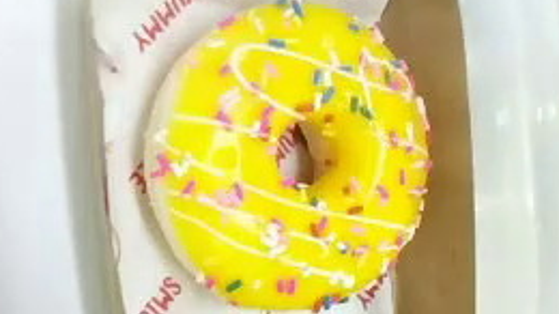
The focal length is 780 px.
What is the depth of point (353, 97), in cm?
22.7
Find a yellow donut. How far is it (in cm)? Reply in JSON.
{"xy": [274, 241], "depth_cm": 21.7}
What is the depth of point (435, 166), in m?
0.263
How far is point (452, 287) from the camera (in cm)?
26.7
